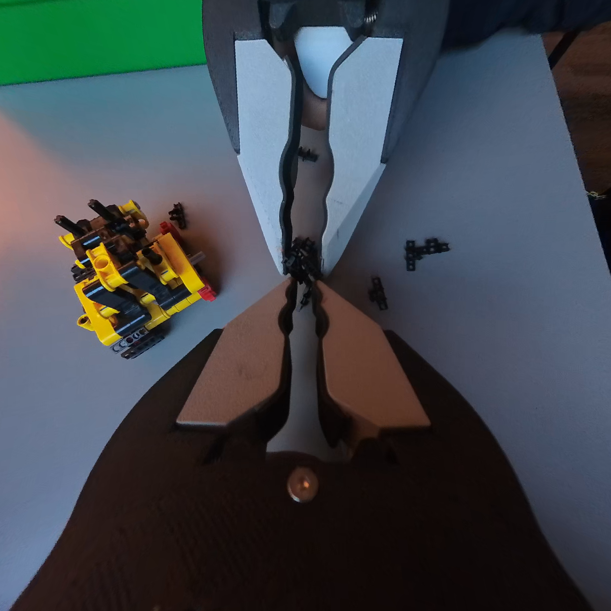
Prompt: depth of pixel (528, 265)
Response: 16.2 centimetres

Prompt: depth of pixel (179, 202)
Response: 19.2 centimetres

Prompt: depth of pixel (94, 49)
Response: 21.1 centimetres

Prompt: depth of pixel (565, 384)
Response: 14.3 centimetres

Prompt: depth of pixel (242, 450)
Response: 5.8 centimetres

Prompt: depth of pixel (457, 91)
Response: 20.2 centimetres

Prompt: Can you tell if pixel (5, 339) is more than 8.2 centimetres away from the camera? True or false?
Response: true

